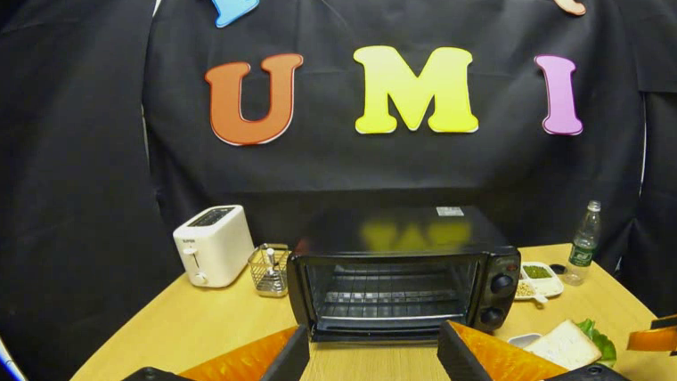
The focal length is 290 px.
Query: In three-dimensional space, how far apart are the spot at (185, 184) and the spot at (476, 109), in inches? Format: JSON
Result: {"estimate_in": 35}
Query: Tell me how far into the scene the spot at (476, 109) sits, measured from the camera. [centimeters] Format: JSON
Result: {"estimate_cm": 67}
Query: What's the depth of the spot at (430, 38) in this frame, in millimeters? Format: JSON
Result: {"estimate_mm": 646}
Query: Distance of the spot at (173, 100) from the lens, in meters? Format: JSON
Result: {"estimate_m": 0.73}
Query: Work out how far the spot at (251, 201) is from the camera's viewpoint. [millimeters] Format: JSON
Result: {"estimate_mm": 772}
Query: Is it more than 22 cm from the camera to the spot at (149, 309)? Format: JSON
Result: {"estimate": true}
